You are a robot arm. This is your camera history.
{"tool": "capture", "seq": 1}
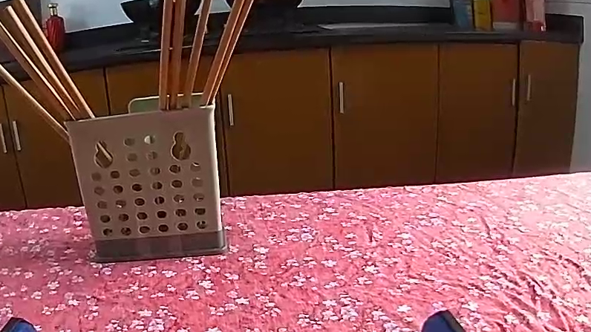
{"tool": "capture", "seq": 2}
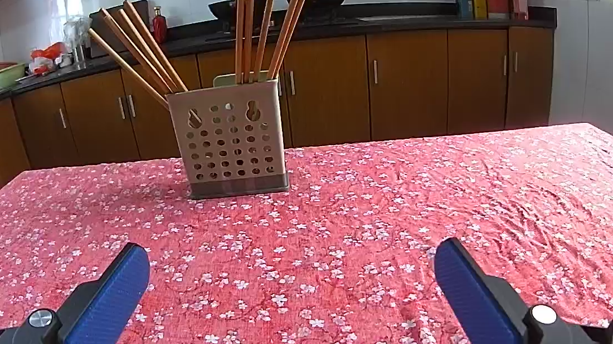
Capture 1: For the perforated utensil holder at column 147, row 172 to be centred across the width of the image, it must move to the right.
